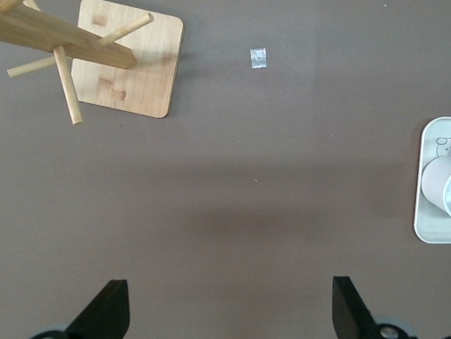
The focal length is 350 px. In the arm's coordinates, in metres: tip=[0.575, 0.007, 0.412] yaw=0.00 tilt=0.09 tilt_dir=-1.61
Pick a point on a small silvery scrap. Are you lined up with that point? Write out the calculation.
Small silvery scrap: pixel (256, 53)
Going straight down, the gripper lands at: (249, 148)
Gap right in the image: about 0.015 m
Gap up in the image: about 0.154 m
Image right, in the arm's axes = (cos(yaw), sin(yaw)) = (cos(0.00), sin(0.00)) = (1.000, 0.000)
Image up, in the arm's axes = (-sin(yaw), cos(yaw)) = (0.000, 1.000)
Move = gap right * image right + gap up * image up = 0.015 * (1.000, 0.000) + 0.154 * (0.000, 1.000) = (0.015, 0.154) m
Goal = tip + move = (0.575, 0.007) + (0.015, 0.154) = (0.590, 0.161) m
Length of the move = sqrt(0.015^2 + 0.154^2) = 0.155 m
Lined up (within 0.02 m)? 0.155 >= 0.02, so no
